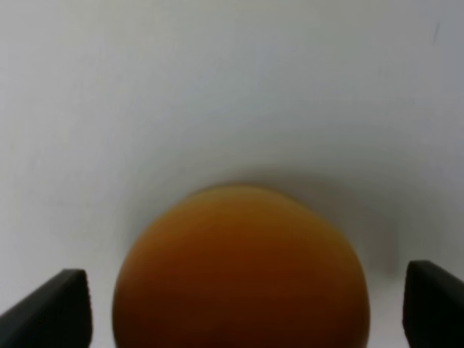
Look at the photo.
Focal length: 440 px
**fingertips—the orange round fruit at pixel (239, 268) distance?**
1.9 centimeters

